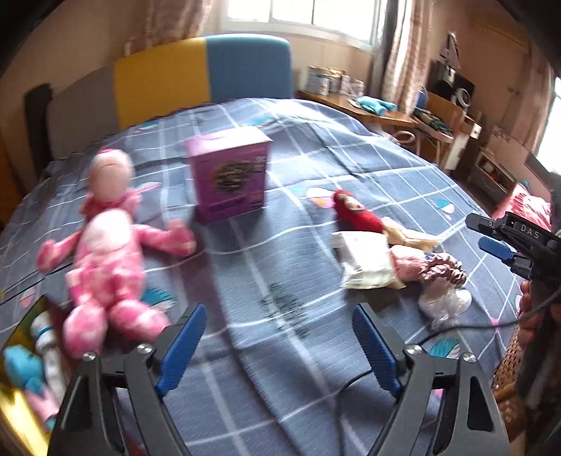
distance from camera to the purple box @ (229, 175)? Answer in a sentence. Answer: It's roughly 25.9cm from the lens.
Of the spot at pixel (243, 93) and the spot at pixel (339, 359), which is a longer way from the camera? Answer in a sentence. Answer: The spot at pixel (243, 93) is the farther one.
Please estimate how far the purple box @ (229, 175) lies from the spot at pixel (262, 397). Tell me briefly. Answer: Looks like 25.3cm.
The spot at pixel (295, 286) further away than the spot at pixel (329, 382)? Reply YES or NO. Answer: YES
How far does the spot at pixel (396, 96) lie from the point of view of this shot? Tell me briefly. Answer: 107.0cm.
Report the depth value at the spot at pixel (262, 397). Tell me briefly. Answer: Approximately 16.3cm.
